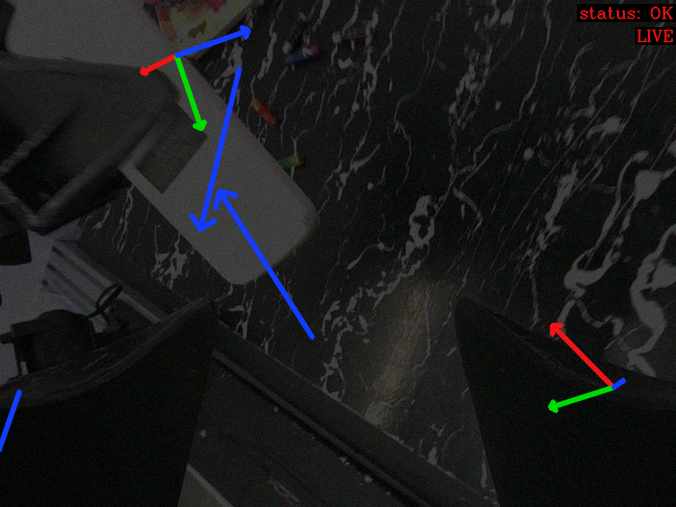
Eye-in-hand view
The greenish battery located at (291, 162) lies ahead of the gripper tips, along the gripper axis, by 27 cm.
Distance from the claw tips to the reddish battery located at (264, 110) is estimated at 36 cm.
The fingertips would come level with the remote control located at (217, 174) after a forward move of 5 cm.
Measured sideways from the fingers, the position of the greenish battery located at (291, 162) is 5 cm to the left.
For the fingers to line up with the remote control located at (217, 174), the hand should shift 5 cm to the left.
